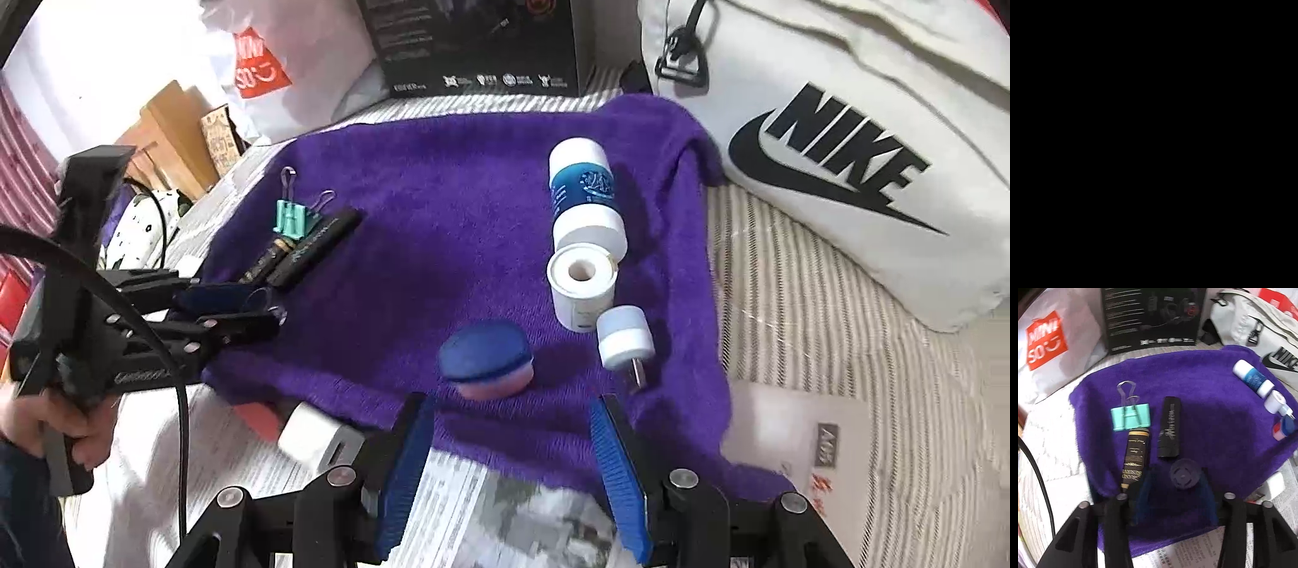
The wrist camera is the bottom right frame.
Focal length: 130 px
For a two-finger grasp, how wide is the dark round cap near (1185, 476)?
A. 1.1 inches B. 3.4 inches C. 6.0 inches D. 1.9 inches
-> A. 1.1 inches
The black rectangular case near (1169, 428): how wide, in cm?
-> 2.0 centimeters
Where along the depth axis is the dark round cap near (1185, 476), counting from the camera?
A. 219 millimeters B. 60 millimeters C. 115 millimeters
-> C. 115 millimeters
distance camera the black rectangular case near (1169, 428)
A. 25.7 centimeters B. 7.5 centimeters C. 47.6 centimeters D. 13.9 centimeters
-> D. 13.9 centimeters
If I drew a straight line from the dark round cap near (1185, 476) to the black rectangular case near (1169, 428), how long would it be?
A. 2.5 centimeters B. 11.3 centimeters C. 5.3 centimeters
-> C. 5.3 centimeters
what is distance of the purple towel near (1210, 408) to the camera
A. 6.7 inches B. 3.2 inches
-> A. 6.7 inches
